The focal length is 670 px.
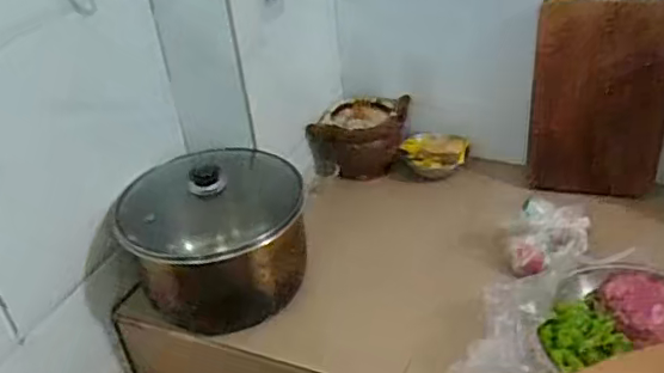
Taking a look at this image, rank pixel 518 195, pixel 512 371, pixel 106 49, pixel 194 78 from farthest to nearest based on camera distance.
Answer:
1. pixel 518 195
2. pixel 194 78
3. pixel 106 49
4. pixel 512 371

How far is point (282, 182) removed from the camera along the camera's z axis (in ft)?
2.92

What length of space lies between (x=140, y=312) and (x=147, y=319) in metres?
0.01

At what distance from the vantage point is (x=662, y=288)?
2.478ft

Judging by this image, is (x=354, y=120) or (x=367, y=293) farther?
(x=354, y=120)

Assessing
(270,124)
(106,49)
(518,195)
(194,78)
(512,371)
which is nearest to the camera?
(512,371)

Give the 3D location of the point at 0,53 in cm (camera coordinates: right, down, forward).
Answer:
(-34.7, -13.9, 70.0)

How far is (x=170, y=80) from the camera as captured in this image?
854 mm

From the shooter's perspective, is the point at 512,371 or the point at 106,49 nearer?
the point at 512,371

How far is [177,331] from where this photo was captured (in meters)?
0.82

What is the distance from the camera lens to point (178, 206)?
35.25 inches

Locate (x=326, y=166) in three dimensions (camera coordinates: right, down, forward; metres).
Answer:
(-0.008, -0.031, 1.038)

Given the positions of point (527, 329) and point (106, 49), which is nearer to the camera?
point (527, 329)

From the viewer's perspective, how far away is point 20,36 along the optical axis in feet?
2.30

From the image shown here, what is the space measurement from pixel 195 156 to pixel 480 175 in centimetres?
43.7

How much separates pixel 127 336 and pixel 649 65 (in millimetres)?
796

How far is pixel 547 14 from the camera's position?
0.87 m

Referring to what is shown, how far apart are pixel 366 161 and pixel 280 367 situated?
378mm

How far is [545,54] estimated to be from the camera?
91.7 centimetres

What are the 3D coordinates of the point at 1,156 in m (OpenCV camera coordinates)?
(-0.371, -0.034, 0.752)

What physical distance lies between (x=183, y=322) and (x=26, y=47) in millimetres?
361

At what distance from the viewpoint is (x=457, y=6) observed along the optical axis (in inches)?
41.50

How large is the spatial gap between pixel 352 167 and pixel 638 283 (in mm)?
441
